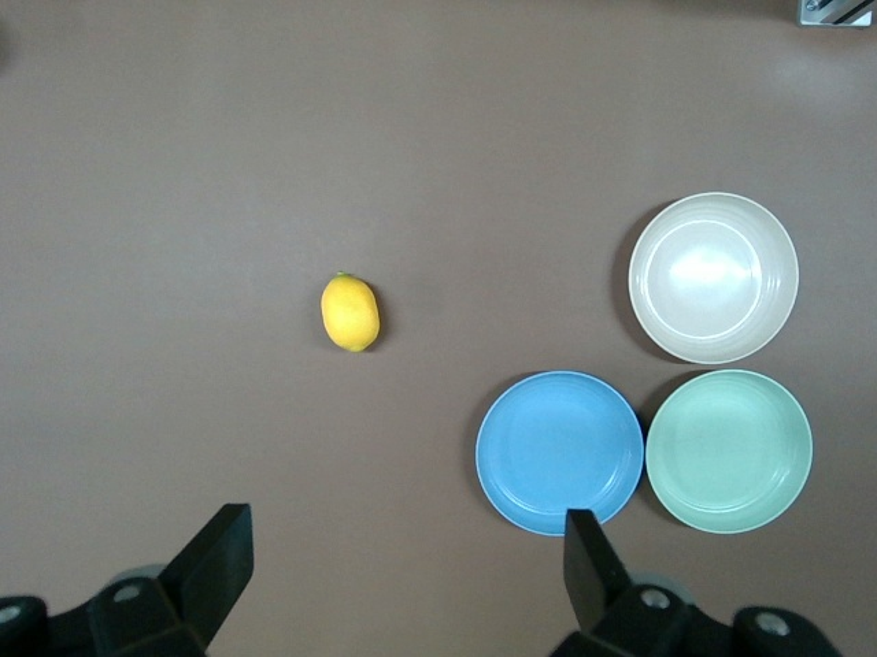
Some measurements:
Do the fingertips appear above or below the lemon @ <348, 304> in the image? Below.
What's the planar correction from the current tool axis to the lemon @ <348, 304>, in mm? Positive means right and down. -93, -58
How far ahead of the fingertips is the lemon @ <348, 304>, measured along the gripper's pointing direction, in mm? 423
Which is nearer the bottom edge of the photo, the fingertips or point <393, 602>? Point <393, 602>.
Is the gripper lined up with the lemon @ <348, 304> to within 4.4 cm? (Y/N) N.
